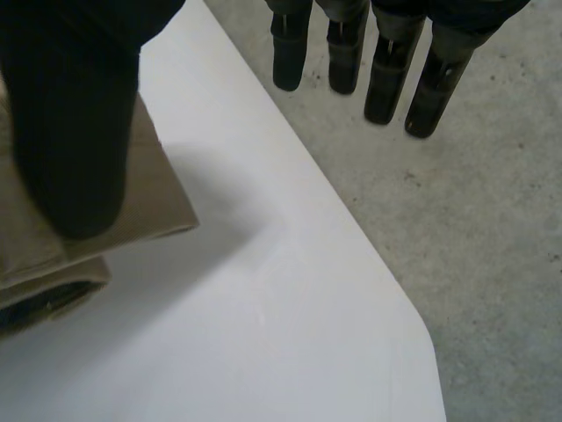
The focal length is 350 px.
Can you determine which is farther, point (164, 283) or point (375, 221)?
point (375, 221)

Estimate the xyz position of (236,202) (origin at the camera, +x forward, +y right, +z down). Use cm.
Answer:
(27.1, -3.2, -0.4)

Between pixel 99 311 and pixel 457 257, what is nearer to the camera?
pixel 99 311

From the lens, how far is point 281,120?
1.723 feet

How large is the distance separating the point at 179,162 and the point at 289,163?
216 mm

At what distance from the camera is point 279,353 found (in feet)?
0.698

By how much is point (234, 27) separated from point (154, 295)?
19.58 inches

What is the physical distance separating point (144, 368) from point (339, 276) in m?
0.254

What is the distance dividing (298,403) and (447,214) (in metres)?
0.411

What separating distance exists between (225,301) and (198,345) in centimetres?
3.6

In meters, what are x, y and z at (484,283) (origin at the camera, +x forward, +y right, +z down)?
(0.528, 0.317, 0.116)

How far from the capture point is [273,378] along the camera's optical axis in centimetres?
19.6

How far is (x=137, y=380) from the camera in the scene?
133 mm

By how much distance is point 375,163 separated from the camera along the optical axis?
530mm

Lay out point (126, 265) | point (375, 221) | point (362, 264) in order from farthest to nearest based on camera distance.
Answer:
point (375, 221)
point (362, 264)
point (126, 265)

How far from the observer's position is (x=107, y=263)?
0.150m

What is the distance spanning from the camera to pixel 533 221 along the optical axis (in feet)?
1.591

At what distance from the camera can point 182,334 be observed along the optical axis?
0.161 m

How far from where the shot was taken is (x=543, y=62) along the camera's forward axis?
1.424 feet

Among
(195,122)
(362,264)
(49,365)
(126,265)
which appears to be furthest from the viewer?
(362,264)

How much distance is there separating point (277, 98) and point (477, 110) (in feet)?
0.939

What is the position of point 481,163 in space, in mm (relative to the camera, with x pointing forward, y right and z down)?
(486, 288, -62)

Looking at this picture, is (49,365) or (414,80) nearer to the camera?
(49,365)
